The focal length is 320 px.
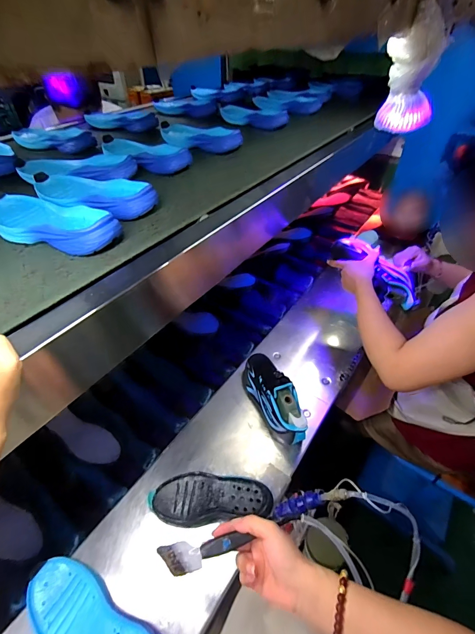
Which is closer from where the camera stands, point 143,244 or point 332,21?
point 332,21

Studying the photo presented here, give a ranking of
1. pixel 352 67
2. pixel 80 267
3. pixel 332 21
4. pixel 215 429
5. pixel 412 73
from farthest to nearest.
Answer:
pixel 352 67 → pixel 215 429 → pixel 412 73 → pixel 80 267 → pixel 332 21

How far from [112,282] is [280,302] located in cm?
69.9

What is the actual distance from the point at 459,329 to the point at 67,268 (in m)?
0.582

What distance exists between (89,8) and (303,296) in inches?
36.80

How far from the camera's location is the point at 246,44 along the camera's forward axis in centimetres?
23.6

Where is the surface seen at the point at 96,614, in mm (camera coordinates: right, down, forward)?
(-201, 423, 455)

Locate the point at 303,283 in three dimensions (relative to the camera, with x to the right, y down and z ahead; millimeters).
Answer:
(222, -114, 1083)

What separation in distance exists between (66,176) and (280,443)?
66.3cm

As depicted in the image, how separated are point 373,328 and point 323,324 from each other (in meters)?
0.320

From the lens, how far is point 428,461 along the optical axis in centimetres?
77.5

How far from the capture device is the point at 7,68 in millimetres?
137

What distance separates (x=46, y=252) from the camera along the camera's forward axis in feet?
1.477

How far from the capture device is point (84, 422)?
670 millimetres

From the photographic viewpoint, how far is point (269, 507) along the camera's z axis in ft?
1.786

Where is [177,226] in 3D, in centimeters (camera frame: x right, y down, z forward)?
(-9.4, -14.2, 50.0)

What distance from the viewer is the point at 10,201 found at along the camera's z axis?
51.6 centimetres

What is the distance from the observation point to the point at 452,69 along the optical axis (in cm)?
97.9

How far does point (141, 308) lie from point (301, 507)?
535 mm

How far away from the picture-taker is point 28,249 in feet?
1.506

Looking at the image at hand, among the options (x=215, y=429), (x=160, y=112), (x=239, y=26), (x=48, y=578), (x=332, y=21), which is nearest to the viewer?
(x=239, y=26)

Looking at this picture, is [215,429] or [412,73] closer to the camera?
[412,73]

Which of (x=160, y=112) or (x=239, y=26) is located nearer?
(x=239, y=26)
